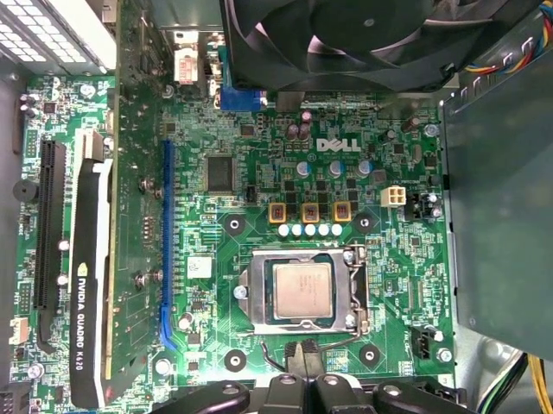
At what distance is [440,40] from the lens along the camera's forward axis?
13.2cm

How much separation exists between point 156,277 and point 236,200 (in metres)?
0.06

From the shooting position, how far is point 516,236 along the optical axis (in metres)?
0.16

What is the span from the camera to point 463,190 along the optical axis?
0.20 metres

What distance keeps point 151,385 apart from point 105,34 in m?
0.18

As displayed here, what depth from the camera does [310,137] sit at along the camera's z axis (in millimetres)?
202

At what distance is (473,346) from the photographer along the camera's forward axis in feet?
0.67

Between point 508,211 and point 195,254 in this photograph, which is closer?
point 508,211

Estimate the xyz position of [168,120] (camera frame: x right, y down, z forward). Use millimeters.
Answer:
(-63, -53, 197)

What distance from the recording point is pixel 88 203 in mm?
122

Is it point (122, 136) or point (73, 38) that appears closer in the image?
point (122, 136)

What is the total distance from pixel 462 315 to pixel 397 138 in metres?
0.11

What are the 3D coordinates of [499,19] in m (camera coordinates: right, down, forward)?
(0.074, -0.063, 0.112)

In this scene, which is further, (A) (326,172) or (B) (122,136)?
(A) (326,172)

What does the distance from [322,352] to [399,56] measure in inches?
6.08

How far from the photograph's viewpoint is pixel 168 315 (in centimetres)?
17.4

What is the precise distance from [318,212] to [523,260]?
0.325 ft

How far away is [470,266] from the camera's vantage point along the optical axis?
0.634 ft

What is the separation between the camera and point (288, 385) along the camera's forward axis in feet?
0.33

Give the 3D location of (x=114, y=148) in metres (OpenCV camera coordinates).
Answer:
(-0.059, -0.023, 0.123)

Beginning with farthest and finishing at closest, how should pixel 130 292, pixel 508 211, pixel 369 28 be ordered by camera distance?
pixel 508 211 → pixel 130 292 → pixel 369 28

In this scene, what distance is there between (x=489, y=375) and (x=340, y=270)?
0.11 m

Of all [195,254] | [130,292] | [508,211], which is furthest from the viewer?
[195,254]
